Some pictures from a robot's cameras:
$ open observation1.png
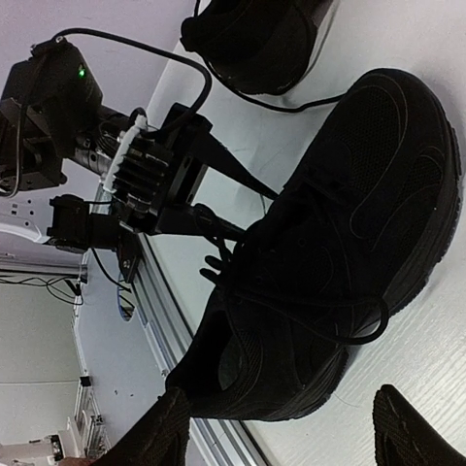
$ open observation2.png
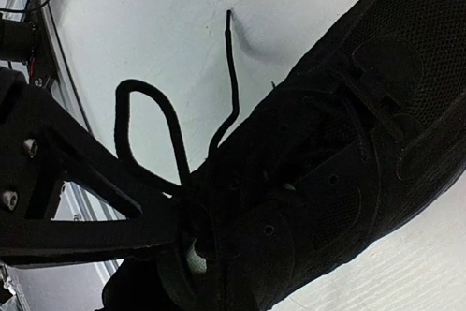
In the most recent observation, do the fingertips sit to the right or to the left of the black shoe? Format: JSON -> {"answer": "left"}
